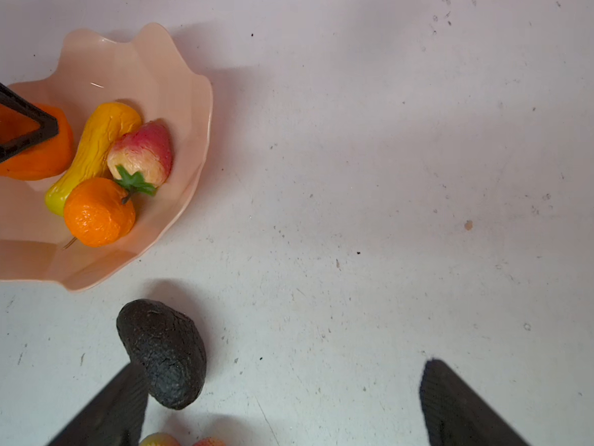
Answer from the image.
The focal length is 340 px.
Q1. Pushed sideways the short way to the frame's border, which border does the yellow-orange gourd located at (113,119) hit, right or left?
Options: right | left
A1. left

Q2. Is the yellow-orange gourd inside a full-height crop that spans from the image's right edge to the gripper?
Options: no | yes
A2. no

